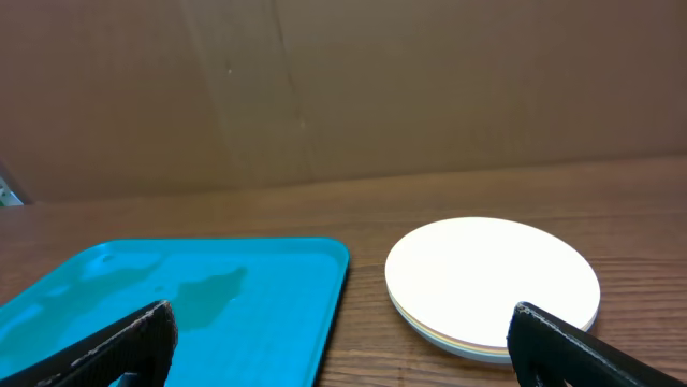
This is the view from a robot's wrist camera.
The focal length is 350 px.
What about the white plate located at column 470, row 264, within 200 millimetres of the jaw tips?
No

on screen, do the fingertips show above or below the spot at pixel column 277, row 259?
Below

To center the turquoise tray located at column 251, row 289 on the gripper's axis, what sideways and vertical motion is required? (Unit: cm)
Left by 10 centimetres, down by 19 centimetres

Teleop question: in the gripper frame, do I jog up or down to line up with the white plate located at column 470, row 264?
Down

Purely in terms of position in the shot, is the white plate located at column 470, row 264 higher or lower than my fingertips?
Higher

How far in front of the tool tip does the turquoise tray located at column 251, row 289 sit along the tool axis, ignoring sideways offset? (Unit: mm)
242 millimetres

